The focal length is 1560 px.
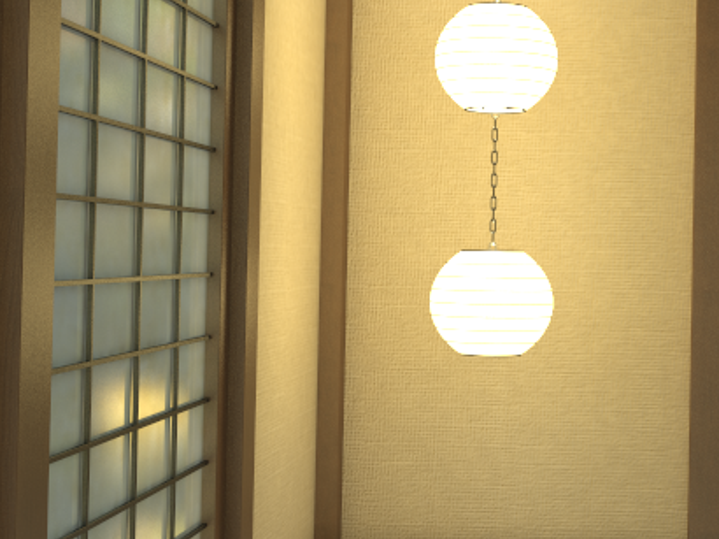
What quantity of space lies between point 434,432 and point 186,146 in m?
1.97

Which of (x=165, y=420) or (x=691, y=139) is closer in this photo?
(x=165, y=420)

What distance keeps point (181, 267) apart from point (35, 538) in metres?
1.16

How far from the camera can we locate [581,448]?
518cm

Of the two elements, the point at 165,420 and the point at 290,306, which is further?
the point at 290,306

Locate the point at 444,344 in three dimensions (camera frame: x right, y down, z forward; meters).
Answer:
(0.29, 0.25, 5.24)

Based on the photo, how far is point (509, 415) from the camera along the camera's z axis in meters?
5.22

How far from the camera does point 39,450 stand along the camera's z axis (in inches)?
98.3

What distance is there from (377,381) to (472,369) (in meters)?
0.32

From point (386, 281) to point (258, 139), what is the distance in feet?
4.51

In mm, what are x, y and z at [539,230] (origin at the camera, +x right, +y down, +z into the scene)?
(603, -129, 5191)

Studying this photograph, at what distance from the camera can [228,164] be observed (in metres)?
3.85

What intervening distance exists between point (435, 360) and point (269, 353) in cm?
96

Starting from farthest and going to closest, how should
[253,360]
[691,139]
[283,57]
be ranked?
[691,139], [283,57], [253,360]

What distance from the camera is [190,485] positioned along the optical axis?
370cm

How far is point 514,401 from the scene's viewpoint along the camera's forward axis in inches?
205

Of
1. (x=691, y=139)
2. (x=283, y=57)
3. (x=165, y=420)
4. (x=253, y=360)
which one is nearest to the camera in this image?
(x=165, y=420)

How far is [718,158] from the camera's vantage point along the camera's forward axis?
505cm

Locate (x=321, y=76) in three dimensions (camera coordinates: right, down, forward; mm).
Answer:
(-122, -636, 5147)

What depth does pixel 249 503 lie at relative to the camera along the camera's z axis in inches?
158

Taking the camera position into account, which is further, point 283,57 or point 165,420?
point 283,57

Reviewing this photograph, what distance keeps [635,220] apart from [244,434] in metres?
1.81

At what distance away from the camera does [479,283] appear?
14.4 feet
